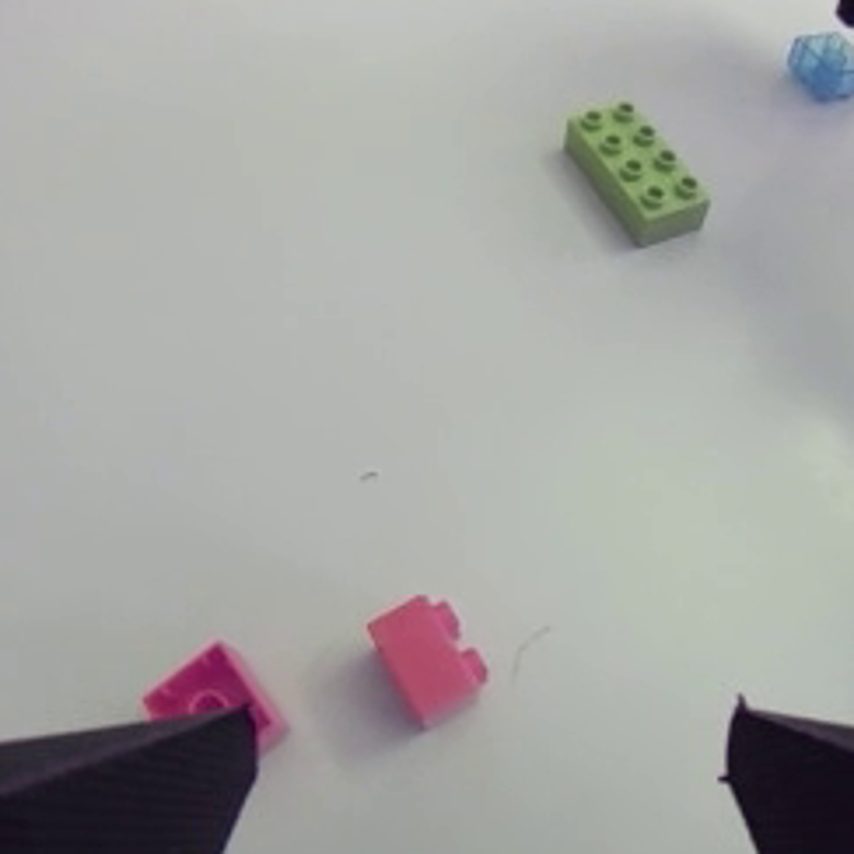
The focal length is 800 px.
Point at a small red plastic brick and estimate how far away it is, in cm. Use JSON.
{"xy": [439, 673], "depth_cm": 21.4}
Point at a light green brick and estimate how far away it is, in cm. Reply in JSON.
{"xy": [649, 190], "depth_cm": 28.3}
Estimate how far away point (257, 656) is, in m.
0.25
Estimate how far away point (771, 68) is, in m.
0.34
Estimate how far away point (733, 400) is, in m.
0.28
